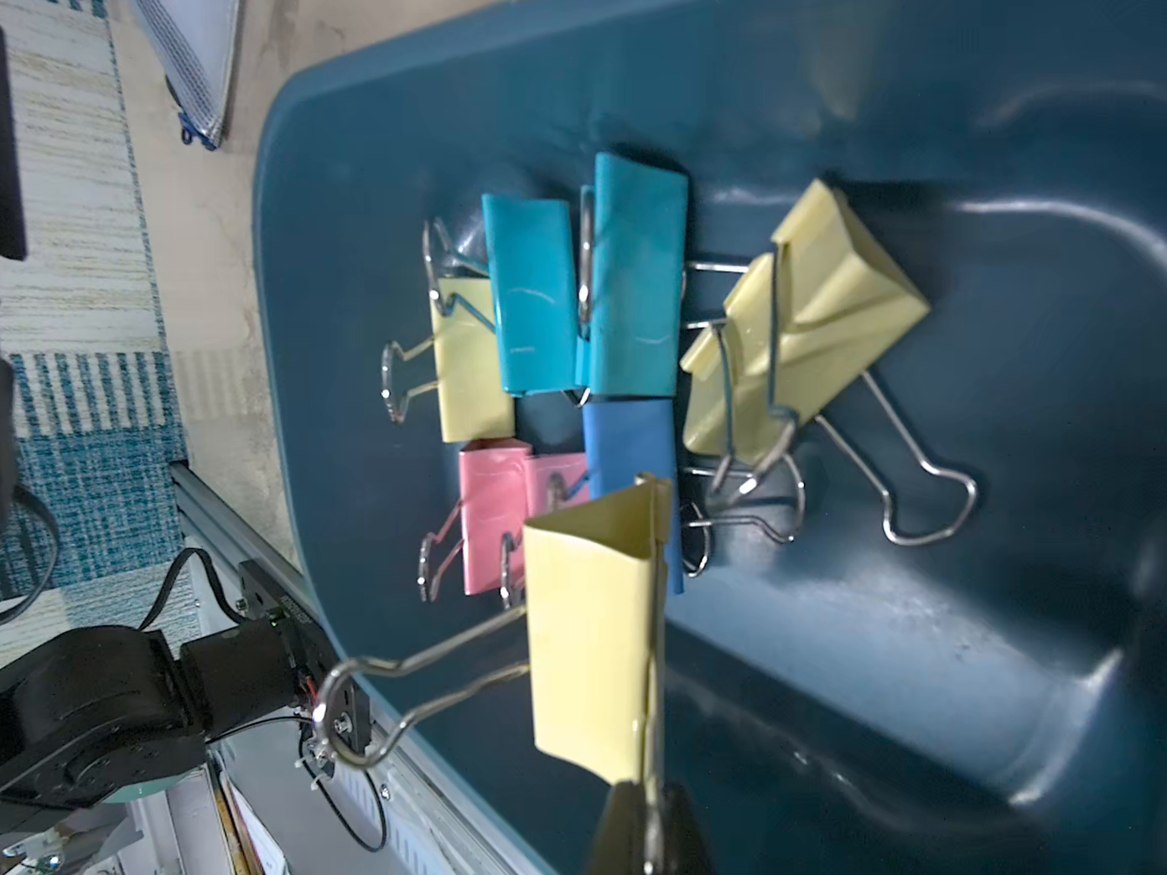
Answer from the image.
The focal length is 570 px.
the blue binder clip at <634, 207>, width Approx. 26 mm
